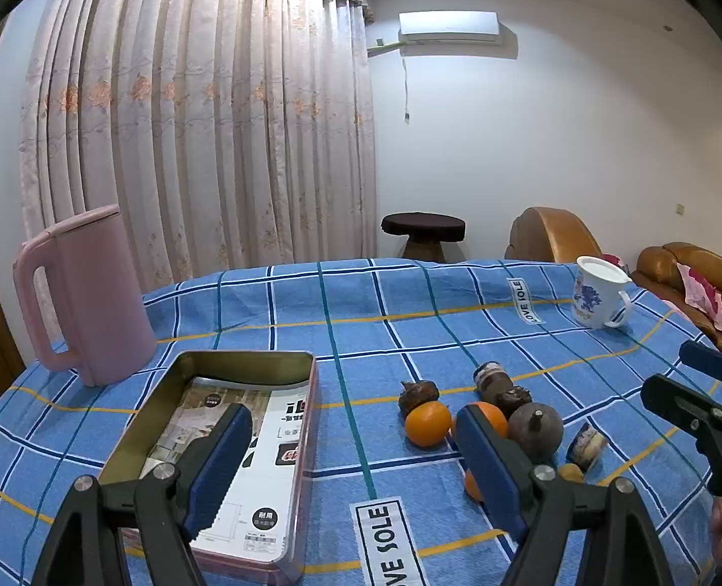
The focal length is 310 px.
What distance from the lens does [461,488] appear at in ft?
0.627

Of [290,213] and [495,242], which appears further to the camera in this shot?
[495,242]

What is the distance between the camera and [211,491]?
67 mm

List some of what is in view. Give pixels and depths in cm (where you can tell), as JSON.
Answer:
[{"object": "brown sofa", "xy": [693, 270]}, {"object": "pink kettle", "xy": [86, 295], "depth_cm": 26.1}, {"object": "tin", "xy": [248, 356], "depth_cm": 28.8}, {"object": "dark stool", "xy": [422, 230], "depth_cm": 211.6}, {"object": "oranges", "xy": [427, 424], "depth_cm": 22.6}]

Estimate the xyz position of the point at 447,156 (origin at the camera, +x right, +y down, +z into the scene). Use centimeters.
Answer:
(72.9, -116.9, 239.8)

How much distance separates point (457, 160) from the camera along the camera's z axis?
238.4 cm

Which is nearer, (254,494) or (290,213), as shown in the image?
(254,494)

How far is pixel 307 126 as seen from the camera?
163.1 cm

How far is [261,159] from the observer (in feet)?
4.281

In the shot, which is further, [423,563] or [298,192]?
[298,192]

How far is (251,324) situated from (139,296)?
17.1cm

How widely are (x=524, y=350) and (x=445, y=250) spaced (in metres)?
2.162

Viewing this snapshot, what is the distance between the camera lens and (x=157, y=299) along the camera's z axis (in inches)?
16.98

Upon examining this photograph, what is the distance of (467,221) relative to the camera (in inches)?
100.69

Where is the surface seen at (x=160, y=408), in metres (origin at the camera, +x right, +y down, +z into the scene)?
(-0.188, 0.104, 0.233)

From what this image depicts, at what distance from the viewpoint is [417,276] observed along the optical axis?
1.519ft

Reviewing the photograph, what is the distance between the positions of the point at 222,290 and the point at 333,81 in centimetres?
199.2

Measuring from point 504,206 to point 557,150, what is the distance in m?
0.746
